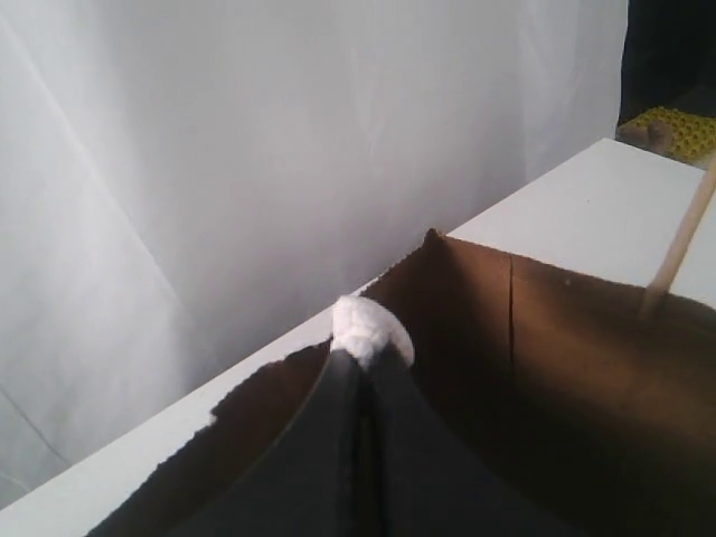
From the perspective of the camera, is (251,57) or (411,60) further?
(411,60)

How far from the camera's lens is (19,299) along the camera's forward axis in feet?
1.525

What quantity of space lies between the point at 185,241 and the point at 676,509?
421 mm

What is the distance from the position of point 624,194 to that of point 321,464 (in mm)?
631

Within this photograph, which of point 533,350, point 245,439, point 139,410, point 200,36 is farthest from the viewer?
point 139,410

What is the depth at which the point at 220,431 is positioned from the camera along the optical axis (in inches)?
5.61

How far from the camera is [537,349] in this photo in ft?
0.647

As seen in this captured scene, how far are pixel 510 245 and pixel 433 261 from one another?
1.357ft

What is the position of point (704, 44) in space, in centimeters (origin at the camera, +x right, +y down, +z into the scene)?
(125.6, -72.0, 200.7)

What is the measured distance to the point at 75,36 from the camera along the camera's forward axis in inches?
15.27

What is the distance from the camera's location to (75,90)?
0.404 metres

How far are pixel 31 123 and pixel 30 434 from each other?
11.97 inches

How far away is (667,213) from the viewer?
0.582m

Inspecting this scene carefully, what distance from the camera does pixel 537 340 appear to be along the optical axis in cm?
19.4

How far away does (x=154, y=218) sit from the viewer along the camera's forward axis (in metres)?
0.479

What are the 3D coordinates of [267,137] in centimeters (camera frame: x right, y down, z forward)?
(-8.1, -9.7, 50.0)

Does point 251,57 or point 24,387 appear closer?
point 251,57

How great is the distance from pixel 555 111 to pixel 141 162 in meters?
0.502

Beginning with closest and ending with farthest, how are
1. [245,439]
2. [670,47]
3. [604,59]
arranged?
1. [245,439]
2. [604,59]
3. [670,47]

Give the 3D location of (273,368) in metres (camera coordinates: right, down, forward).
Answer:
(-0.023, 0.035, 0.154)

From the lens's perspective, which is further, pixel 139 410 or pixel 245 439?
pixel 139 410

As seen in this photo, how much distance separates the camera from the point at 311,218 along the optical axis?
570mm

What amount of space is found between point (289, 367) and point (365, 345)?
4.6 cm
